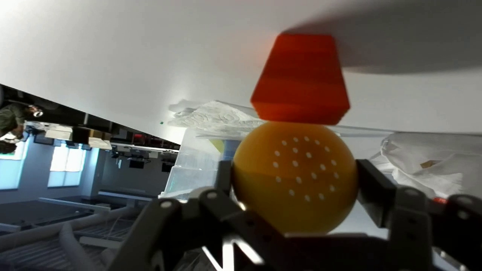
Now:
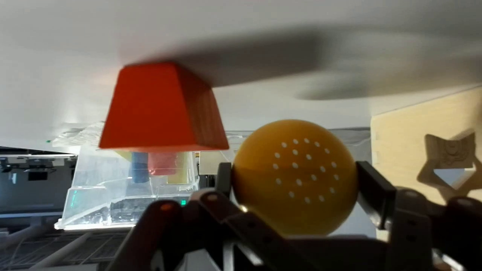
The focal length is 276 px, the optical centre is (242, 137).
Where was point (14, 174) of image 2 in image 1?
[120, 160]
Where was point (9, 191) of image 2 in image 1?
[115, 174]
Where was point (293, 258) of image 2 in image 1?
on the gripper
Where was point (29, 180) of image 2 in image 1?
[130, 167]
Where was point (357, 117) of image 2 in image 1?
out of view
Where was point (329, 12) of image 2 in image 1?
out of view
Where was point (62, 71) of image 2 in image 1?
[213, 27]
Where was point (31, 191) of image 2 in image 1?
[130, 176]
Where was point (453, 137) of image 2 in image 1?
out of view
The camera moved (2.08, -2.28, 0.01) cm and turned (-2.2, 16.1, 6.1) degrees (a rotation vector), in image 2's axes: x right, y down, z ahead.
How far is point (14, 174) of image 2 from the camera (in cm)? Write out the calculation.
Match in image 1: (120, 160)
Lens distortion: small
With the camera's turn undone = (120, 160) rotated by (2.2, -16.1, -6.1) degrees = (15, 173)
Shift in x = 15 - 14 = 1 px, too small to triangulate
Estimated depth ~ 571.6 cm
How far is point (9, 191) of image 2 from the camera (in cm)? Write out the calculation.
Match in image 1: (115, 174)
Lens distortion: small
With the camera's turn undone = (115, 174) rotated by (2.2, -16.1, -6.1) degrees = (11, 190)
Shift in x = 11 - 9 = 2 px, too small to triangulate
Estimated depth ~ 562.5 cm
